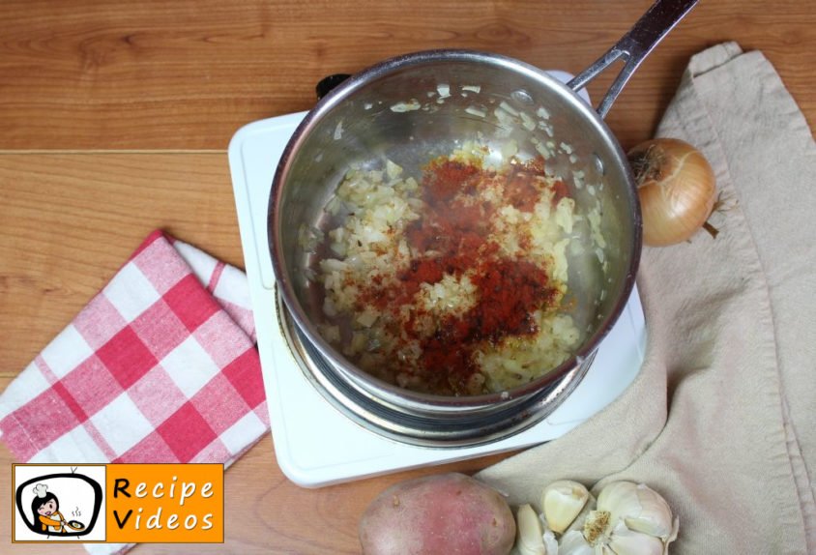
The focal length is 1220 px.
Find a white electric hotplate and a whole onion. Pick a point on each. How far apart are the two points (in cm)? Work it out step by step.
White electric hotplate: pixel (325, 425), depth ~ 83.5 cm
Whole onion: pixel (672, 189), depth ~ 87.2 cm
Offset across the image ~ 29.6 cm
Depth offset = 87.2 - 83.5 = 3.7 cm
Straight-line distance = sqrt(offset across the image**2 + depth offset**2) = sqrt(29.6**2 + 3.7**2) = 29.8 cm
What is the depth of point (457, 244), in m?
0.870
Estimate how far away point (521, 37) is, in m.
0.990
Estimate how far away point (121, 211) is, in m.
0.943
